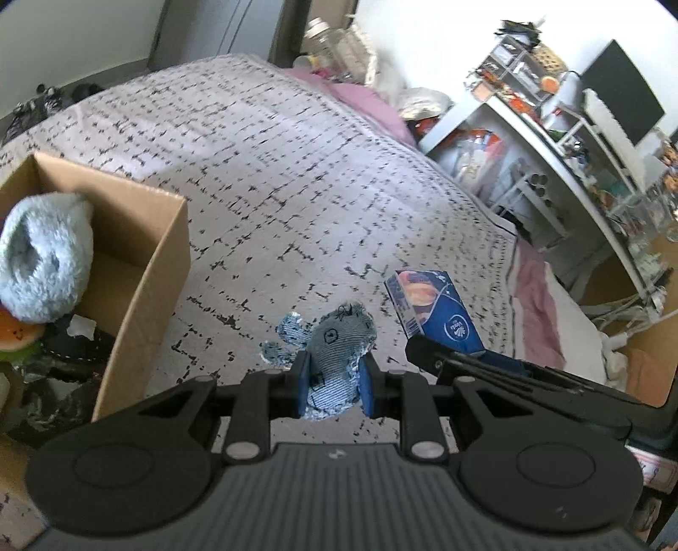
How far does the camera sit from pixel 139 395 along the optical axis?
0.520ft

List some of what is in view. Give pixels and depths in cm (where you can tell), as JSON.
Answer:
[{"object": "fluffy light-blue plush", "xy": [43, 263]}, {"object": "orange plush", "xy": [16, 334]}, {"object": "cardboard box", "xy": [143, 271]}, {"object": "small denim plush toy", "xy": [334, 352], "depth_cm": 14.3}]

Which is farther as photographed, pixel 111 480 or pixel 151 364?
pixel 151 364

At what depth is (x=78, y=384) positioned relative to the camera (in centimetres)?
14.6

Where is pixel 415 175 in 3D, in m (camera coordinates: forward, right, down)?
(0.546, 0.147, -0.197)

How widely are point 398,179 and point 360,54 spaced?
0.475m

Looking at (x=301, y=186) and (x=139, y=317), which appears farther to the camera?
(x=301, y=186)

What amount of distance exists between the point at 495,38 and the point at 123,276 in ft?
3.479

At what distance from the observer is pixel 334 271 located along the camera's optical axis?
0.327m

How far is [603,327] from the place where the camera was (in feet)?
2.458

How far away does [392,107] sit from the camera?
0.745 metres

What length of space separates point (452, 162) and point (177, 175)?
0.937 meters

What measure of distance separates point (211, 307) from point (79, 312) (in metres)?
0.116

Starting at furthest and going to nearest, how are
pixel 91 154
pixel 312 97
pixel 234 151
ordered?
pixel 312 97, pixel 234 151, pixel 91 154

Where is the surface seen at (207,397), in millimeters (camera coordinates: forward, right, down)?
(81, -37, 33)

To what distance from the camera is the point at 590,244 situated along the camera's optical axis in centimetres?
100.5

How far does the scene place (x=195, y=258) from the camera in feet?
0.877

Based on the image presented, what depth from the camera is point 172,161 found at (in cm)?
31.1
